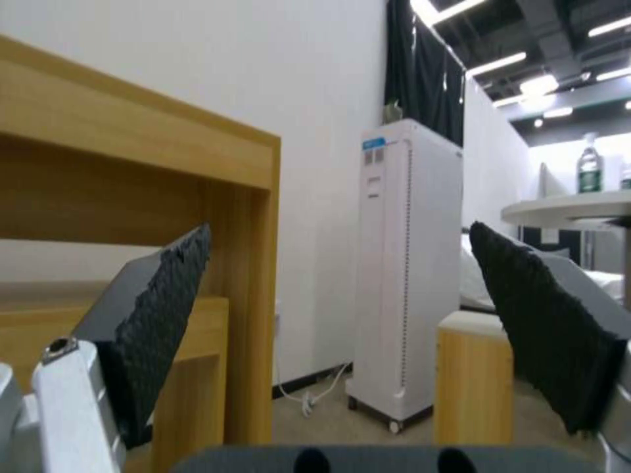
Q1. Between the surface at 551,75 and the surface at 248,72, how far is it (feet)?
A1. Roughly 19.8 feet.

Q2. So how far away from us is the surface at 300,288 in this picture (feet)?
A2. Roughly 5.3 feet.

Q3. Which is nearer to the camera, would you say: the surface at 375,397 or the surface at 288,107?
A3. The surface at 375,397.

